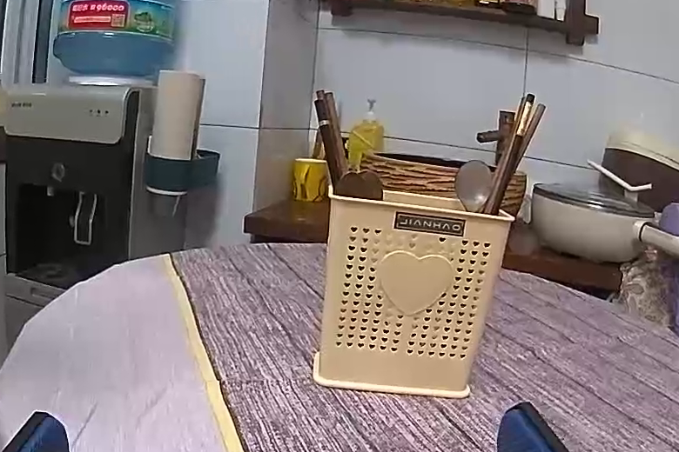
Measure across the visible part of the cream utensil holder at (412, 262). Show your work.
True span: about 13.1 cm
Edges: (324, 284), (490, 301)
Span in pixels = sqrt((490 - 324)^2 + (301 - 284)^2) = 167 px
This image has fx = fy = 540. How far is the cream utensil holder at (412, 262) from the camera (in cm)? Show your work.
Depth = focal length * true span / span in pixels = 540 * 13.1 / 167 = 42.4 cm
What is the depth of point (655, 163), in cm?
100.6
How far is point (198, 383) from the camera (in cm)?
40.9
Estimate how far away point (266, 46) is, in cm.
109.4
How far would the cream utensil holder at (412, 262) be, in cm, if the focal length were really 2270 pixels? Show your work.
Depth = focal length * true span / span in pixels = 2270 * 13.1 / 167 = 178.1 cm
